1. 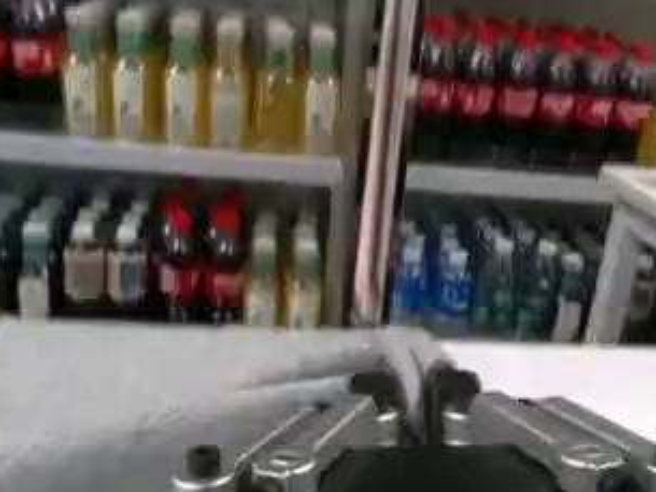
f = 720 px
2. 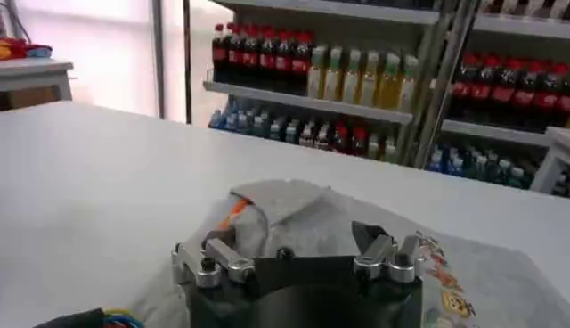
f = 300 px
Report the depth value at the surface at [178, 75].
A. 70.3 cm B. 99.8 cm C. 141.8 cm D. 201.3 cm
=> D.
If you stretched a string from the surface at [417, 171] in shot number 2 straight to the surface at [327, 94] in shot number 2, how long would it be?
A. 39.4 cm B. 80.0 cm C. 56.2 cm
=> B.
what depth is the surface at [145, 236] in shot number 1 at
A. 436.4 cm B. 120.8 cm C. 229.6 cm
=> B.
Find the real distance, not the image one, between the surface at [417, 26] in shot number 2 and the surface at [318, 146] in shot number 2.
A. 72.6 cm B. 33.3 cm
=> A.
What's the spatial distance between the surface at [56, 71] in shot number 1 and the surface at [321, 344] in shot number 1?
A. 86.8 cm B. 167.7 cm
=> A.
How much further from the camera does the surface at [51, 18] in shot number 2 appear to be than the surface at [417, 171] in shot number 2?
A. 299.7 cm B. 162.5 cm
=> B.
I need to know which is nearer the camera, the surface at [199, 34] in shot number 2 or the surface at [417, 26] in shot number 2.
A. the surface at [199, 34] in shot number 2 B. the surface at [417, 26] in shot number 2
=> B.
